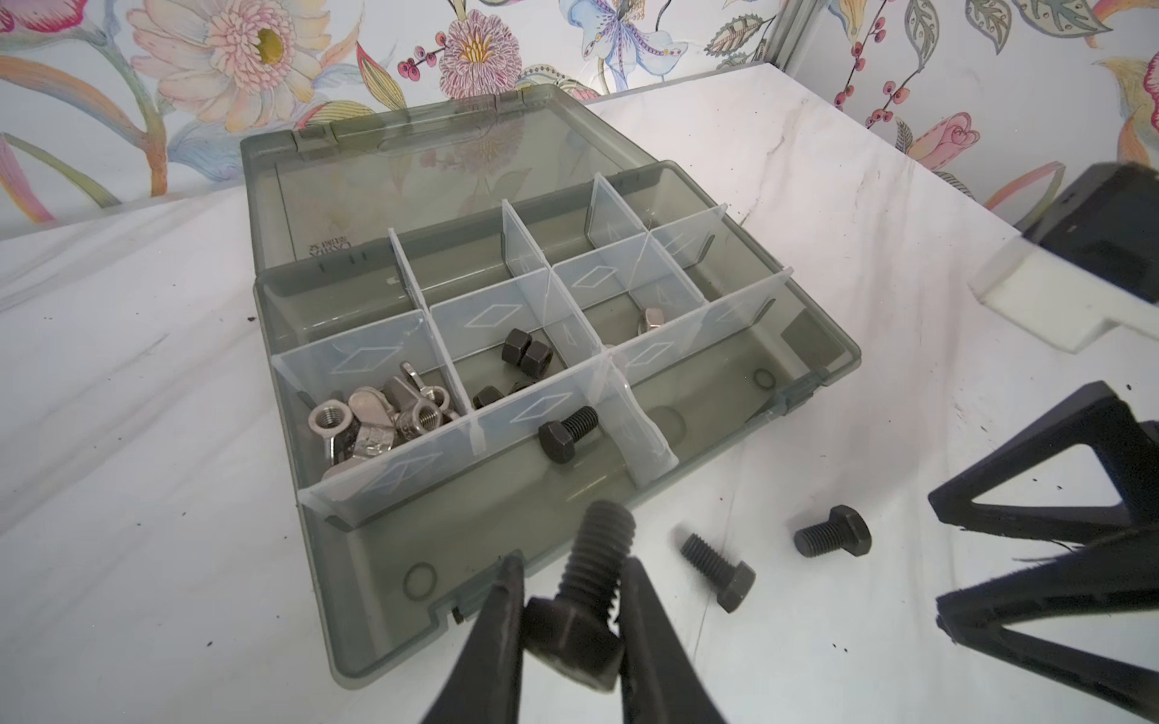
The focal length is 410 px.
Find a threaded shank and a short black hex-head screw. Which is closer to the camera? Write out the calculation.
Threaded shank: at (605, 534), depth ~ 9.6 cm
Short black hex-head screw: at (842, 531), depth ~ 21.9 cm
Depths: 9.6 < 21.9
Closer to the camera: threaded shank
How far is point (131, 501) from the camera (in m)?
0.202
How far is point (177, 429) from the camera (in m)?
0.223
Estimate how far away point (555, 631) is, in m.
0.080
